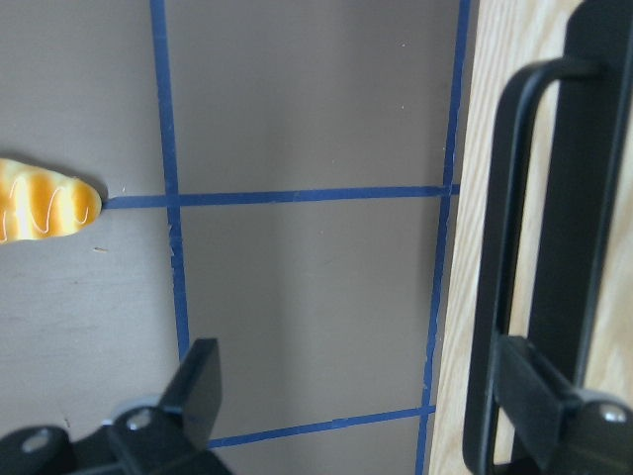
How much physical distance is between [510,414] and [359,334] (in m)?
0.31

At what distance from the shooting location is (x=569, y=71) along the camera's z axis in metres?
0.13

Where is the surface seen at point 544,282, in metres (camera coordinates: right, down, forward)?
(0.073, 0.015, 0.153)

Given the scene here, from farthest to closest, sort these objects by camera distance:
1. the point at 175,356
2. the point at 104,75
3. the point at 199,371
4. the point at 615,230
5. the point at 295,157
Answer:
the point at 175,356
the point at 295,157
the point at 104,75
the point at 615,230
the point at 199,371

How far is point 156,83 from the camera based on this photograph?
33.8 centimetres

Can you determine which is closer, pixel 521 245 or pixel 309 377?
pixel 521 245

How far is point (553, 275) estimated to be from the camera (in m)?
0.15

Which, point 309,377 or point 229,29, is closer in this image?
point 229,29

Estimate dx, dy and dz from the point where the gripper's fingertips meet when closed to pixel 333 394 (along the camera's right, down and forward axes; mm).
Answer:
(-2, 117, 297)

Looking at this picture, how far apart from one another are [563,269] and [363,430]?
15.15 inches

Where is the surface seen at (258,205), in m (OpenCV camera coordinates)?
(-0.055, -0.025, 0.382)

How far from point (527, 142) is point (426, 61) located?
27.7cm

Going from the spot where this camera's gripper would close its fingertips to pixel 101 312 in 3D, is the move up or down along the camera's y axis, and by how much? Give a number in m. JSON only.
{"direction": "down", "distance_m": 0.024}

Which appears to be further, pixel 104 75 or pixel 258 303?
pixel 258 303

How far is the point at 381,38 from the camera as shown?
1.200 feet

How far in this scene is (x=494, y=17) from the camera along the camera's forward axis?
0.725 ft

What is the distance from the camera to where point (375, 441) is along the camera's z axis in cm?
48.6

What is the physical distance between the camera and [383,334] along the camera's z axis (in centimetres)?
44.9

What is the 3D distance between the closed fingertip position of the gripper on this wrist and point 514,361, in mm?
51

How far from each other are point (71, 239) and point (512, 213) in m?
0.33

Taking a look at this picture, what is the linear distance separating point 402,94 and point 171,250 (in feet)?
0.75

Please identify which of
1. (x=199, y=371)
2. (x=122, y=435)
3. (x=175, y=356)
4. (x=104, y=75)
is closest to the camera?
(x=122, y=435)

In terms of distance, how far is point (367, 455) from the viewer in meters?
0.49

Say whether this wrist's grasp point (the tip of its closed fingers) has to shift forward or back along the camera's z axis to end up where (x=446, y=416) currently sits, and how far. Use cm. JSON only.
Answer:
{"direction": "forward", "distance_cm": 13.2}

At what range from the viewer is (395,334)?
45.2cm

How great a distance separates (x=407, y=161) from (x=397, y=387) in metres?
0.23

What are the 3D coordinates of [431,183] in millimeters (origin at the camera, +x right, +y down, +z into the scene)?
(95, -47, 413)
